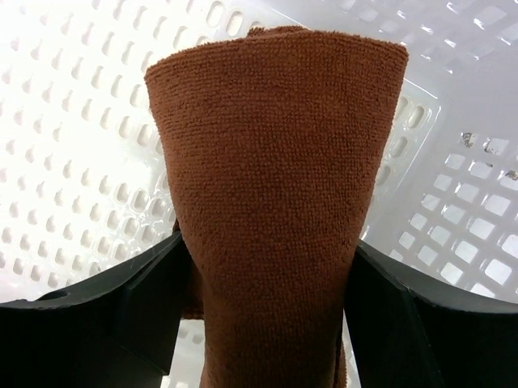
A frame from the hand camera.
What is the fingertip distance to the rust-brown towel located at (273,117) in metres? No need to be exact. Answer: 0.08 metres
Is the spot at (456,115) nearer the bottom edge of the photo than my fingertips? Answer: no
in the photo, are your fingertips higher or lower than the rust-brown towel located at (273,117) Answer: lower
